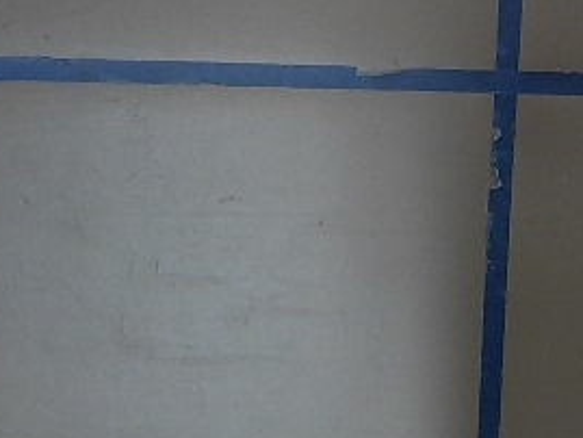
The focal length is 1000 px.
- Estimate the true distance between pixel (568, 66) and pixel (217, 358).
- Approx. 20.2 cm
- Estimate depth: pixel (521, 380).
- Approx. 44.6 cm
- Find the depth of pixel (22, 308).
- Approx. 46.5 cm
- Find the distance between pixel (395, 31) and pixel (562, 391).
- Approx. 17.7 cm
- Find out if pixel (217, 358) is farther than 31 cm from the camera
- Yes
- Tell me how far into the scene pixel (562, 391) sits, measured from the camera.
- Approx. 44.5 cm
